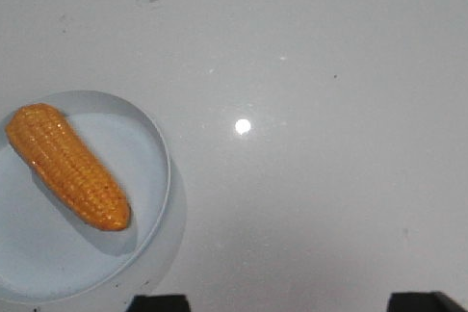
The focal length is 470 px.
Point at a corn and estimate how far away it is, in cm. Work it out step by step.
Position in the image: (39, 133)
Edge pixels: (19, 110), (121, 229)
Apparent span = √((121 - 19)² + (229 - 110)²) = 157 px
Actual span ≈ 12.8 cm
Depth = focal length × actual span / apparent span = 470 × 12.8 / 157 = 38.3 cm
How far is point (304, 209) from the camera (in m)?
0.373
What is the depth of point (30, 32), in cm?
46.9
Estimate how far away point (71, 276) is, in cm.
36.9
